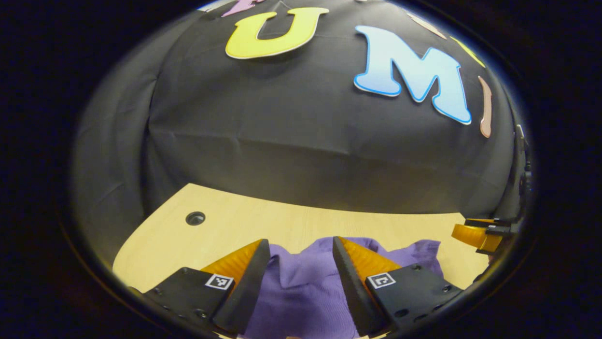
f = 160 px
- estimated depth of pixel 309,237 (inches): 13.2
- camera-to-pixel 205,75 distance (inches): 14.4
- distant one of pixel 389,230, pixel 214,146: pixel 214,146
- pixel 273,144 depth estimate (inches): 16.1
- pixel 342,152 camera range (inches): 15.0
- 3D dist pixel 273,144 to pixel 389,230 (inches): 17.2
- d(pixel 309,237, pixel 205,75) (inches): 26.2
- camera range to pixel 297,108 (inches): 14.3
